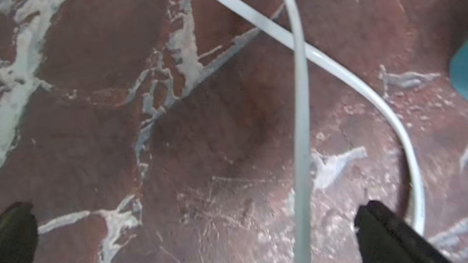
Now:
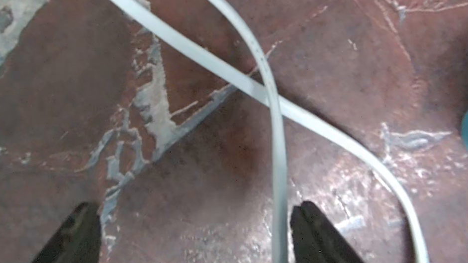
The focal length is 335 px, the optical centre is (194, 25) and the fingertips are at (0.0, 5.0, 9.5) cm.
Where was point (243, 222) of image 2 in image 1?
[261, 151]
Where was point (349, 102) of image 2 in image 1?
[352, 47]
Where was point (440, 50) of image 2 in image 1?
[429, 3]
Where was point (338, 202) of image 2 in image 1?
[344, 134]
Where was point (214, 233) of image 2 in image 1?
[234, 161]
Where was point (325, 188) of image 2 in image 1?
[331, 122]
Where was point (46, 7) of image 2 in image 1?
out of view
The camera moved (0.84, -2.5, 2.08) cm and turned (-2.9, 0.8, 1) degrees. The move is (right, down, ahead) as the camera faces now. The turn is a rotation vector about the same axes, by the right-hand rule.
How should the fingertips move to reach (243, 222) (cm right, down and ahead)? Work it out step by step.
In image 1: (261, 151)
Lens distortion: small
Corrected for the turn = (261, 151) rotated by (2.9, -0.8, -1) degrees = (257, 131)
Shift in y = 131 − 222 = -91 px
Pixels from centre = 131 − 25 = 106 px
Depth = (focal length × move down − pixels from centre × move ahead) ÷ shift = (335 × (-2.5) − 106 × 2.08) ÷ (-91) = (-837.5 − 220.48) ÷ (-91) = -1057.98 ÷ (-91) = 11.6 cm
Right of the camera ≈ 1.7 cm
Down from the camera ≈ 6.4 cm
From the fingertips = (right, down, depth) − fingertips = (1.7, 6.4, 11.6) − (0.0, 5.0, 9.5) = (1.7, 1.4, 2.1) cm
Between the fingers? no
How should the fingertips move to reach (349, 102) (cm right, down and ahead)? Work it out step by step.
In image 1: (352, 47)
Lens distortion: small
Corrected for the turn = (352, 47) rotated by (2.9, -0.8, -1) degrees = (346, 27)
Shift in y = 27 − 102 = -75 px
Pixels from centre = 27 − 25 = 2 px
Depth = (focal length × move down − pixels from centre × move ahead) ÷ shift = (335 × (-2.5) − 2 × 2.08) ÷ (-75) = (-837.5 − 4.16) ÷ (-75) = -841.66 ÷ (-75) = 11.2 cm
Right of the camera ≈ 5.2 cm
Down from the camera ≈ 2.4 cm
From the fingertips = (right, down, depth) − fingertips = (5.2, 2.4, 11.2) − (0.0, 5.0, 9.5) = (5.2, -2.6, 1.7) cm
Between the fingers? no
